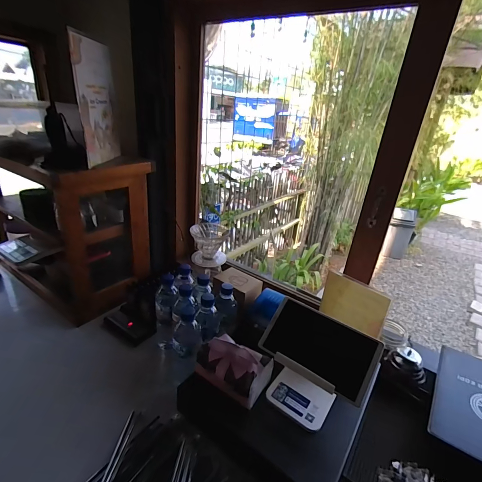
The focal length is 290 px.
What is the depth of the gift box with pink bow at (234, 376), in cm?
60.3
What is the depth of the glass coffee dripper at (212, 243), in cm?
84.9
